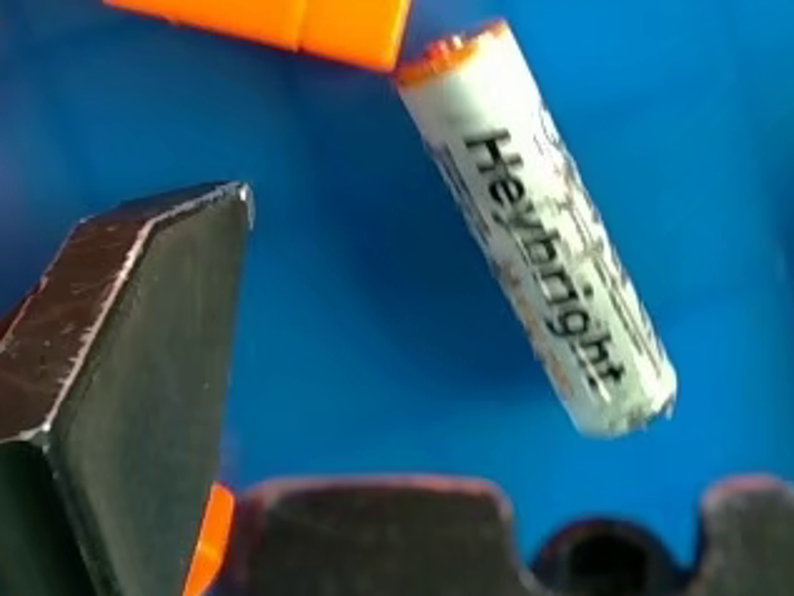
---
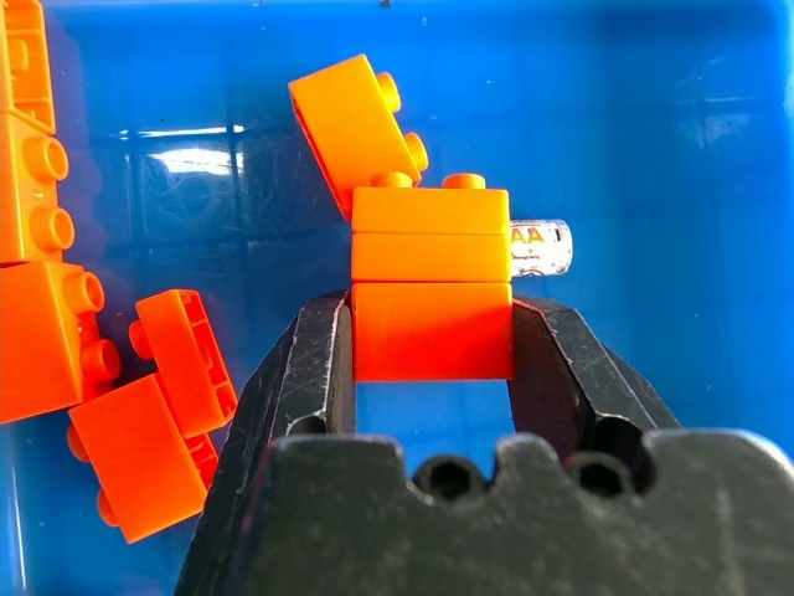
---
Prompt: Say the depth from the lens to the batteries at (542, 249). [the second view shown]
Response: 4.5 inches.

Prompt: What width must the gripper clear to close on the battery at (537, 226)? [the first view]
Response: 0.5 inches.

